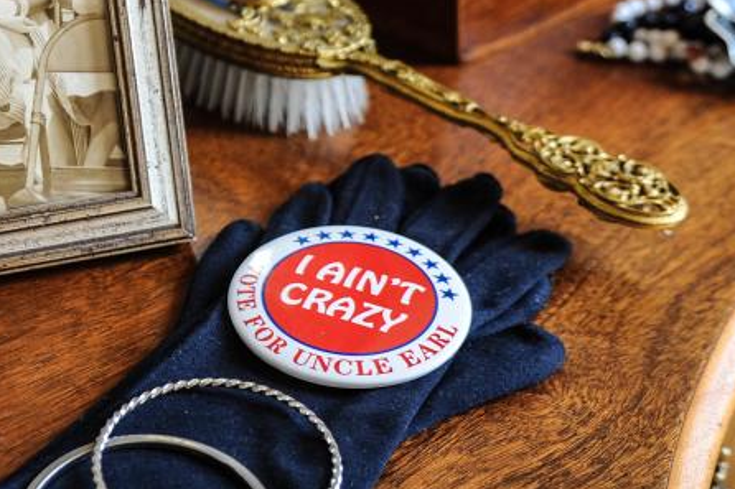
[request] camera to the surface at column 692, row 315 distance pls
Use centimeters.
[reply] 58.1
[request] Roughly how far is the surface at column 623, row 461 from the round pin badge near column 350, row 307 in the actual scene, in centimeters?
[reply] 8.9
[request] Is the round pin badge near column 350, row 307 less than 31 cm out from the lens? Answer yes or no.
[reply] No.
